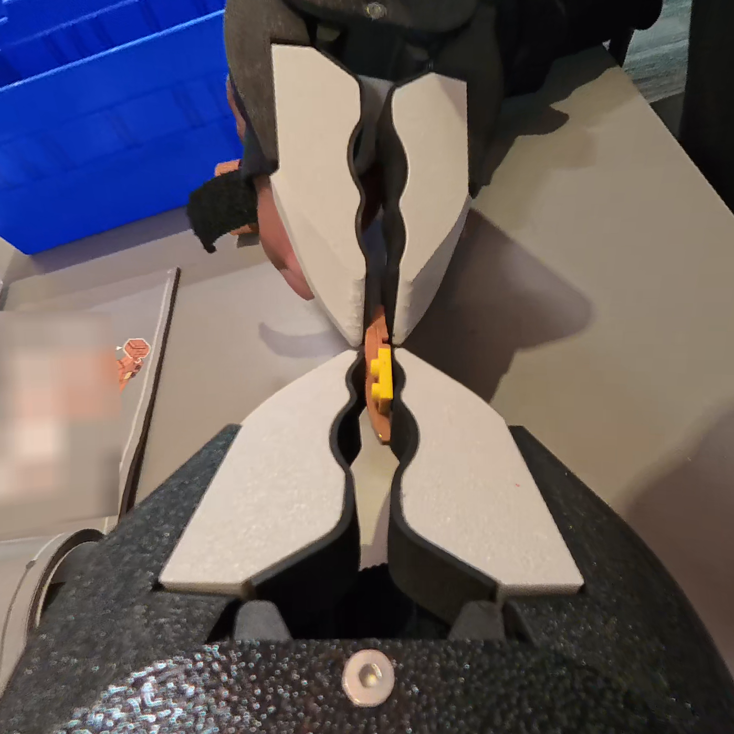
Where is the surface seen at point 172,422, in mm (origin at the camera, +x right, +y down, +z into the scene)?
(-104, 31, 227)

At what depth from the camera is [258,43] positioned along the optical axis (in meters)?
0.133

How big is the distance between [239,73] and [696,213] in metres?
0.232

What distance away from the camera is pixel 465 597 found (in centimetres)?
6.3

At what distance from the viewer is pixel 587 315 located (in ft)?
0.677

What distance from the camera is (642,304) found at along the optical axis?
202mm

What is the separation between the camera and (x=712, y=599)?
0.442 ft

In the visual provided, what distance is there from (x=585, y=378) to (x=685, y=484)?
0.056m

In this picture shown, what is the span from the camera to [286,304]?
257 mm

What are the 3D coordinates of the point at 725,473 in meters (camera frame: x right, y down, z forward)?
(0.135, 0.041, 0.155)

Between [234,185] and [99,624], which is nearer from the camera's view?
[99,624]

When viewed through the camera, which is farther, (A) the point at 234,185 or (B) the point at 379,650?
(A) the point at 234,185

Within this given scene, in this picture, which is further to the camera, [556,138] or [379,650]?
[556,138]

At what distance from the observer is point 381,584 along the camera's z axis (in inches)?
6.29

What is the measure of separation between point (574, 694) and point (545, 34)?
340 mm

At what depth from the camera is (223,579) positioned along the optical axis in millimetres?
62
